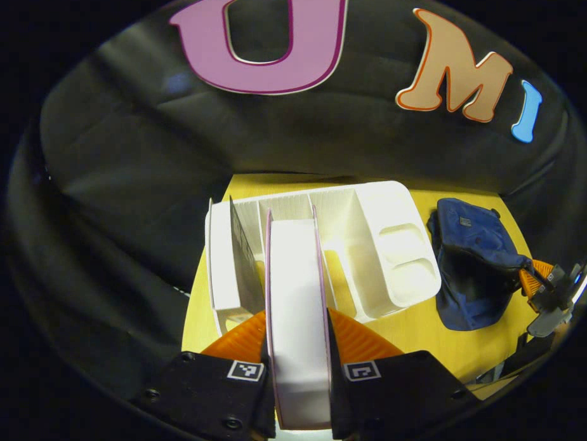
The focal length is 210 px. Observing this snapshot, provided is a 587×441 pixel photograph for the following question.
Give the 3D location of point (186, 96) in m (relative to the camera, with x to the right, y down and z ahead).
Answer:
(-0.209, -0.268, 0.281)

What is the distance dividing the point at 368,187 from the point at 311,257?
23.1cm

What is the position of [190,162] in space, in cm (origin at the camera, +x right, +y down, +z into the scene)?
(-26.5, -16.7, 45.5)

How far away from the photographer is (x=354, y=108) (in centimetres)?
30.5

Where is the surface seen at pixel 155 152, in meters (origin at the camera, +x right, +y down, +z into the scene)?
(-0.319, -0.177, 0.361)

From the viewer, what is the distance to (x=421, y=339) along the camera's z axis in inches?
10.99

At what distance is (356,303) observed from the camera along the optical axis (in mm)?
346

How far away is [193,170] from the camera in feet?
1.570

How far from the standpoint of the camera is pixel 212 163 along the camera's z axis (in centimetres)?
49.9

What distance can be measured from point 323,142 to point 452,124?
0.314m

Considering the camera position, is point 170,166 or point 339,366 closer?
point 339,366

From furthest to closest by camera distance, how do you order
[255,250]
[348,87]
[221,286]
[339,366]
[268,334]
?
1. [255,250]
2. [348,87]
3. [221,286]
4. [268,334]
5. [339,366]

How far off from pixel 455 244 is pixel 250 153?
20.95 inches

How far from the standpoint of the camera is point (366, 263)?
1.031 feet

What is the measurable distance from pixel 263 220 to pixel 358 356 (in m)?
0.285

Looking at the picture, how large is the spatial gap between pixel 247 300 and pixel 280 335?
98 mm

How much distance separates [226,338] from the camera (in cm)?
9.0

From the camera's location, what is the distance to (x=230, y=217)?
0.227 meters

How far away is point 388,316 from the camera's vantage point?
0.320 meters

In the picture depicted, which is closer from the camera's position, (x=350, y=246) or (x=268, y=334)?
(x=268, y=334)

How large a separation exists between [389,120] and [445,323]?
0.493m

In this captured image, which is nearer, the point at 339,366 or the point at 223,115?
the point at 339,366

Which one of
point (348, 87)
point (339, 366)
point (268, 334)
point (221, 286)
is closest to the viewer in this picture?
point (339, 366)
